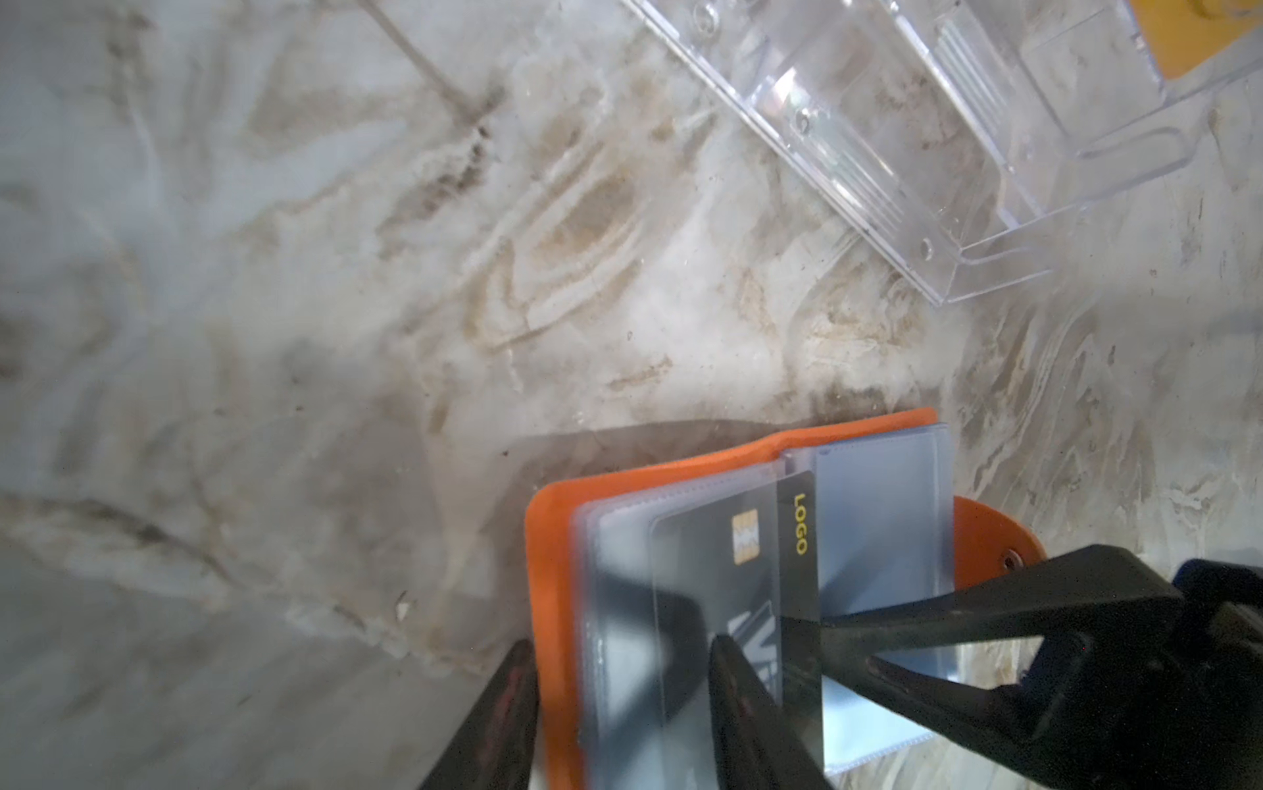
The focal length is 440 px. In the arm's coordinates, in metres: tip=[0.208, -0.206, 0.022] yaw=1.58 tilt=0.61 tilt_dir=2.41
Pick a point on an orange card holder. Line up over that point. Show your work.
Orange card holder: pixel (548, 549)
Going straight down, the gripper lands at: (620, 672)
Error right in the image: about -0.013 m
Error up in the image: about 0.024 m
Image right, in the arm's axes = (cos(yaw), sin(yaw)) = (cos(1.58), sin(1.58)) = (-0.009, 1.000)
Image up, in the arm's axes = (-sin(yaw), cos(yaw)) = (-1.000, -0.009)
Move = error right * image right + error up * image up = -0.013 * (-0.009, 1.000) + 0.024 * (-1.000, -0.009) = (-0.024, -0.013) m
New position = tip + move = (0.208, -0.206) + (-0.024, -0.013) = (0.184, -0.219) m
Distance to move = sqrt((-0.024)^2 + (-0.013)^2) = 0.027 m
Lined up already (within 0.02 m)? 0.027 >= 0.02, so no
